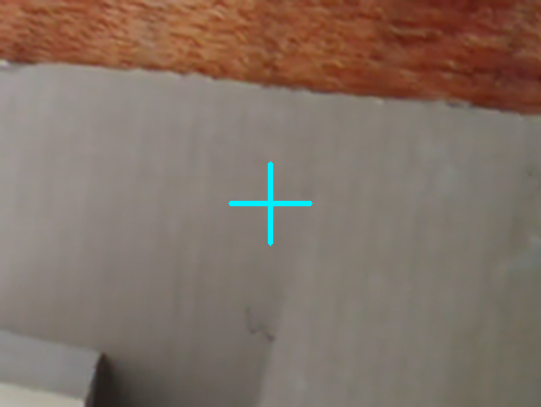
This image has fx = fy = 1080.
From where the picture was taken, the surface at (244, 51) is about 36 cm away.
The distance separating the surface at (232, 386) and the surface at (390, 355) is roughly 5 cm.
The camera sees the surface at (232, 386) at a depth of 36 cm.
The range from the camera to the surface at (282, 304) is 36 cm.
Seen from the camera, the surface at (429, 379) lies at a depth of 37 cm.
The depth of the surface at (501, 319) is 37 cm.
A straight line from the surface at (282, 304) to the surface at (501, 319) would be 7 cm long.
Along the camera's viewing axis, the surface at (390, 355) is 37 cm out.
